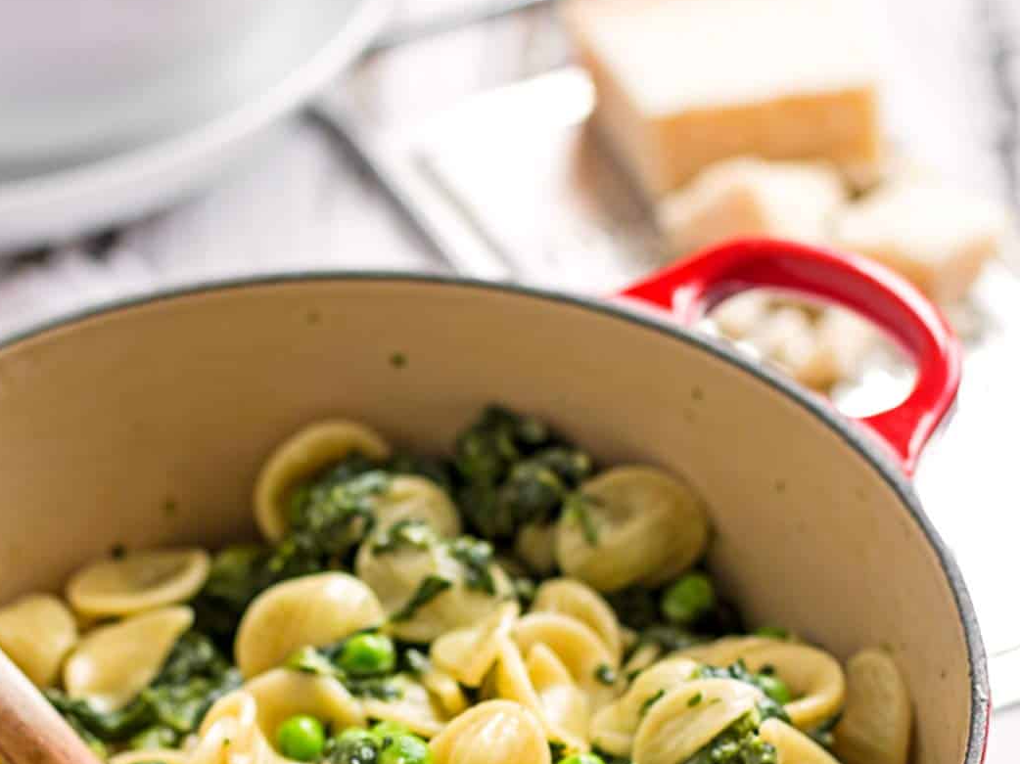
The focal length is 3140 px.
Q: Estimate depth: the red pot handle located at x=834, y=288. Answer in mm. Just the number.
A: 664
